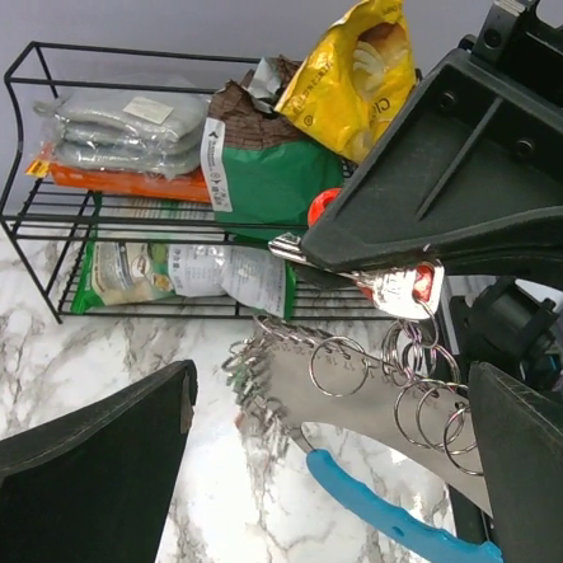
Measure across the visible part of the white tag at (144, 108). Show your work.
Actual span ≈ 4.1 cm
Opposite edges: (129, 103), (166, 116)
Span in pixels = √((166 − 129)² + (116 − 103)²) = 39 px
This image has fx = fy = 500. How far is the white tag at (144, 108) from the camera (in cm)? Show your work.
Distance = focal length × actual span / span in pixels = 500 × 4.1 / 39 = 52.6 cm
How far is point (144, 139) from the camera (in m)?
0.504
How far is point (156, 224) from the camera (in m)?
0.521
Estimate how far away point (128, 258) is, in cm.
56.4
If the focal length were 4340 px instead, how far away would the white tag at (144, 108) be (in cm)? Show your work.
Distance = focal length × actual span / span in pixels = 4340 × 4.1 / 39 = 456.3 cm
